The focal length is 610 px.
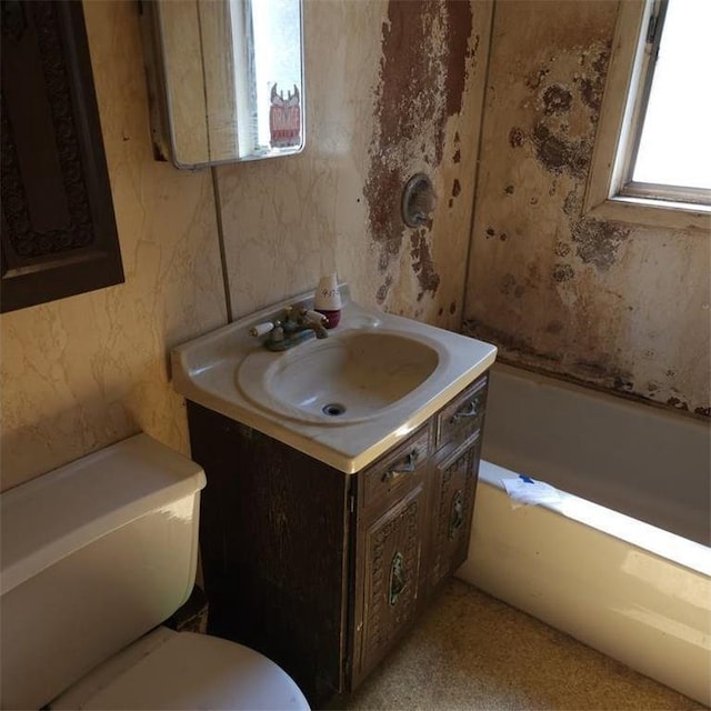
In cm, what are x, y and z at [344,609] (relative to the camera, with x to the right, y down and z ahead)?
(-2, 53, 128)

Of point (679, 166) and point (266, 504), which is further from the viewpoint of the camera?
point (679, 166)

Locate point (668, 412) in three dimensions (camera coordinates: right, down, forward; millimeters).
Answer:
(1068, 195, 2086)

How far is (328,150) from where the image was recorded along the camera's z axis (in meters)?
1.52

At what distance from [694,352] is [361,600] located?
139 centimetres

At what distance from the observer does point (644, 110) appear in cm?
192

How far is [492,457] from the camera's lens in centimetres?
240

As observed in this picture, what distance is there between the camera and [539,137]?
6.72 feet

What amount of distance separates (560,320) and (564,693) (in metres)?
1.21

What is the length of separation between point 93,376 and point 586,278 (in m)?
1.64

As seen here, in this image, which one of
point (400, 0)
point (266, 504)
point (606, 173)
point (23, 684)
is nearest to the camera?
point (23, 684)

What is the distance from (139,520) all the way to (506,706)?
1.10m

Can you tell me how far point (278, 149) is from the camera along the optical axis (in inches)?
52.3

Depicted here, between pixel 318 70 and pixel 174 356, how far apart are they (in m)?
0.73

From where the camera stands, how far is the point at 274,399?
123cm

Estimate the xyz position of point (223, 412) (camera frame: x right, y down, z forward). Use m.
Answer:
(-0.27, 0.12, 1.25)

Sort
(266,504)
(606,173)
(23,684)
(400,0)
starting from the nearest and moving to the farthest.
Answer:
(23,684) → (266,504) → (400,0) → (606,173)

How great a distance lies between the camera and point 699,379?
6.57ft

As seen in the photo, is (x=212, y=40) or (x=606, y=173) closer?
(x=212, y=40)

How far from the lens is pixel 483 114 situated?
214 cm

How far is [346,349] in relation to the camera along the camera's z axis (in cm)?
154

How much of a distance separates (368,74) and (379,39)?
9cm
